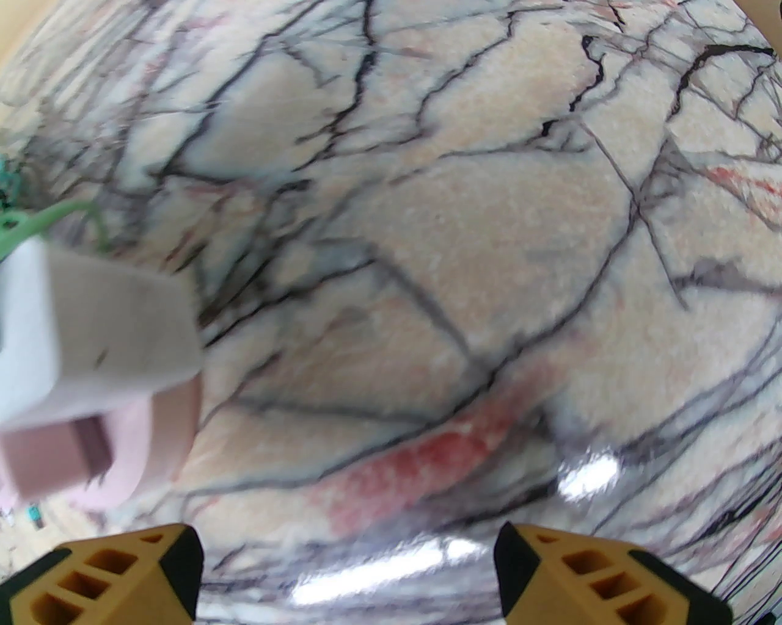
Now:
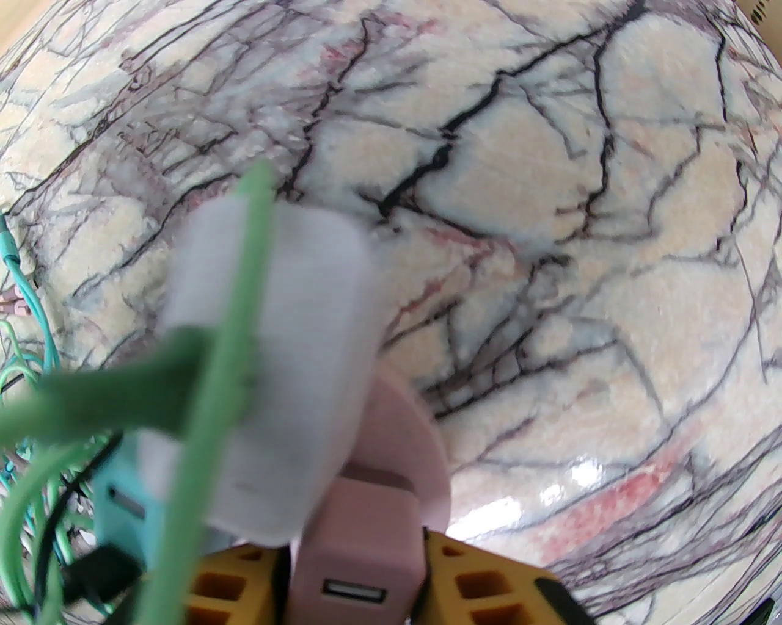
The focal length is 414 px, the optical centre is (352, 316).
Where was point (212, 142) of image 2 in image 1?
[75, 157]
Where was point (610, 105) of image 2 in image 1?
[377, 24]
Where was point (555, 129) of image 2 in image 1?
[307, 66]
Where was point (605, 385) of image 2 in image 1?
[365, 313]
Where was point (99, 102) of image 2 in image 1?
[25, 140]
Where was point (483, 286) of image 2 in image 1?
[225, 226]
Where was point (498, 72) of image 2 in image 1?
[264, 36]
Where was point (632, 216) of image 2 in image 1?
[393, 122]
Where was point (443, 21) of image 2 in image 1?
[231, 11]
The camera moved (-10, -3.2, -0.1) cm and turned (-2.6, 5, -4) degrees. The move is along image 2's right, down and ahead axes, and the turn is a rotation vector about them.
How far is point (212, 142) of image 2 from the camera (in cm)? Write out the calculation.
Match in image 1: (75, 157)
Lens distortion: too large to triangulate
Estimated depth ~ 15.3 cm
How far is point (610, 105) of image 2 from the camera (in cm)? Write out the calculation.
Match in image 1: (377, 24)
Lens distortion: too large to triangulate
Estimated depth ~ 12.6 cm
